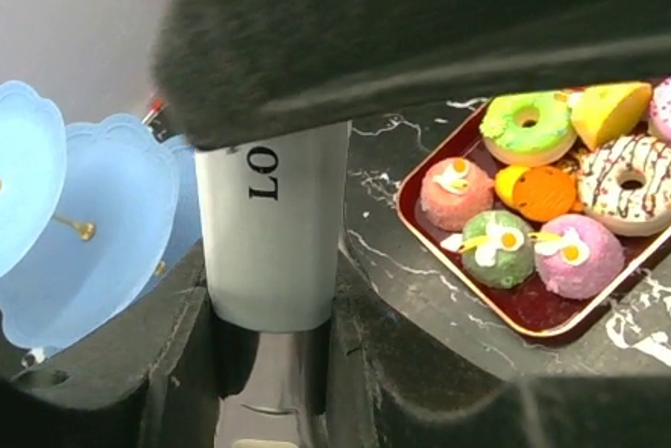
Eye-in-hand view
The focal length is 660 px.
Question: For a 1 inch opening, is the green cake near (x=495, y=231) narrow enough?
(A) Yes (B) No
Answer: (B) No

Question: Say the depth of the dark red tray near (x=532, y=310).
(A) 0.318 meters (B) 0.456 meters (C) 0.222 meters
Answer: (B) 0.456 meters

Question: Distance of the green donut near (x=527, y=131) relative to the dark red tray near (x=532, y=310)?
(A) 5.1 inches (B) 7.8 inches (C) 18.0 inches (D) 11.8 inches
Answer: (A) 5.1 inches

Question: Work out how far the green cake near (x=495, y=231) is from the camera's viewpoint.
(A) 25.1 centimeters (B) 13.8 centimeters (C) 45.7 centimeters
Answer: (C) 45.7 centimeters

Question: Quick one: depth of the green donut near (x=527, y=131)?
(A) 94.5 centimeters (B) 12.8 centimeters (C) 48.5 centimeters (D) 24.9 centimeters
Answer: (C) 48.5 centimeters

